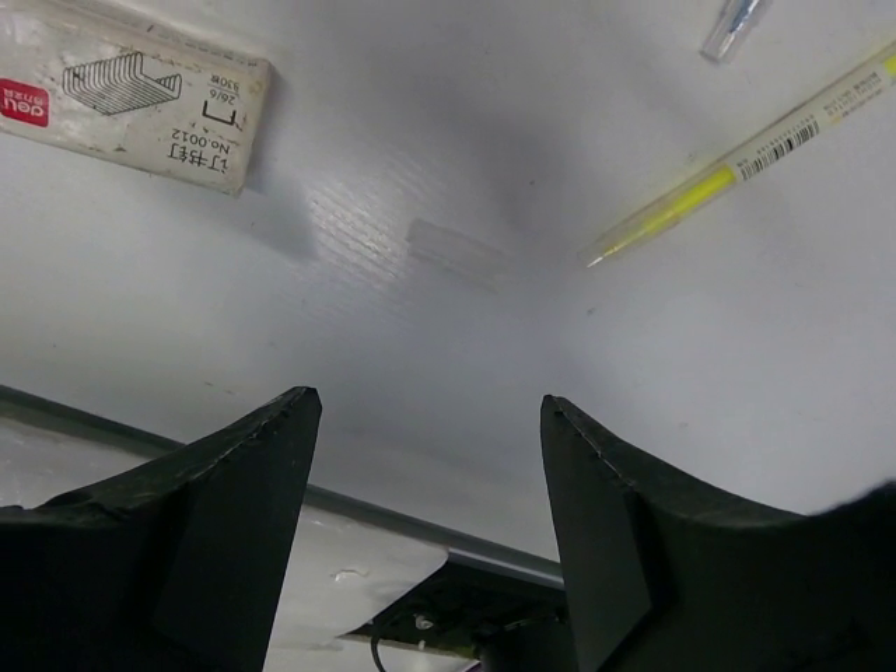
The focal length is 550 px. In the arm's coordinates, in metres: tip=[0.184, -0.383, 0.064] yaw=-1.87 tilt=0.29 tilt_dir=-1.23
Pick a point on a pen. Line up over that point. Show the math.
Pen: at (870, 80)
Going straight down, the gripper lands at: (397, 297)
Error right in the image ≈ 0.146 m
Error up in the image ≈ 0.062 m
Image right, in the arm's axes = (cos(yaw), sin(yaw)) = (cos(-1.87), sin(-1.87)) = (-0.295, -0.956)
Image up, in the arm's axes = (-sin(yaw), cos(yaw)) = (0.956, -0.295)
Move = error right × image right + error up × image up = 0.146 × (-0.295, -0.956) + 0.062 × (0.956, -0.295) = (0.016, -0.158) m
Goal = tip + move = (0.184, -0.383) + (0.016, -0.158) = (0.200, -0.541) m
Length of the move = √(0.016² + (-0.158)²) = 0.159 m
Lined up before the move (within 0.02 m)? 0.159 ≥ 0.02, so no
